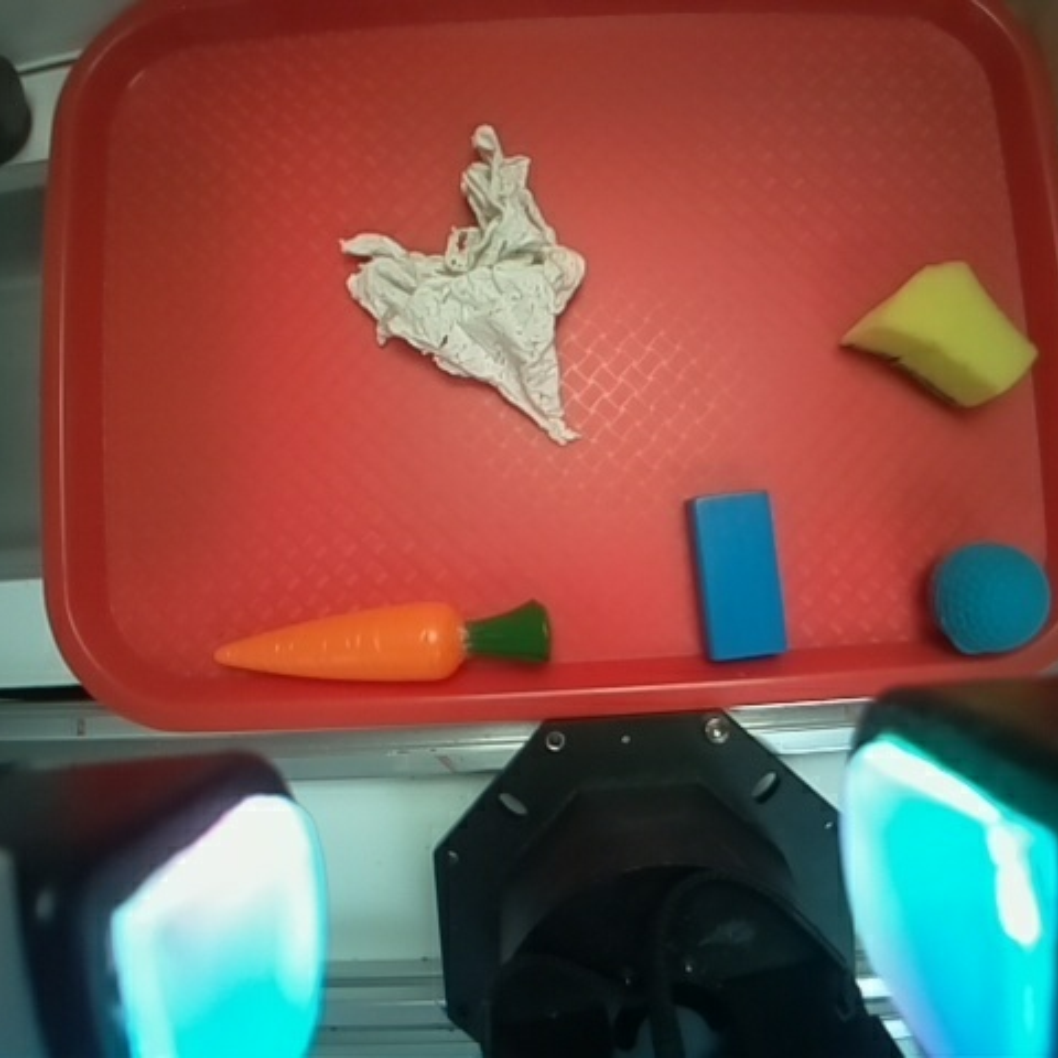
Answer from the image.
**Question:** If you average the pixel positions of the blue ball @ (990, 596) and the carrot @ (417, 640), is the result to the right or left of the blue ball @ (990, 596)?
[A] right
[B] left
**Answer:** B

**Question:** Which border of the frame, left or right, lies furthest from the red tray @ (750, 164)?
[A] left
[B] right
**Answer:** A

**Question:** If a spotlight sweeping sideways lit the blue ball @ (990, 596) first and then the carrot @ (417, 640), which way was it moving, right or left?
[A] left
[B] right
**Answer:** A

